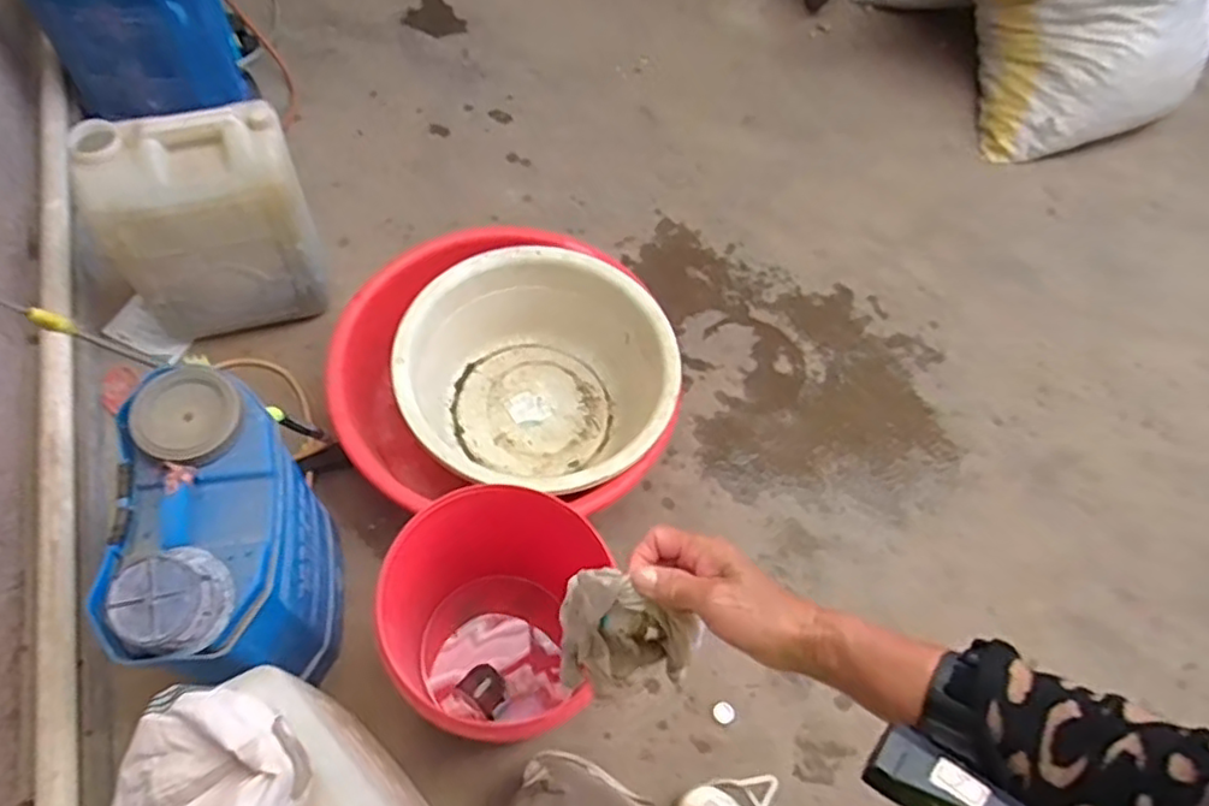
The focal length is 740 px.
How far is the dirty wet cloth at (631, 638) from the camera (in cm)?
52.6
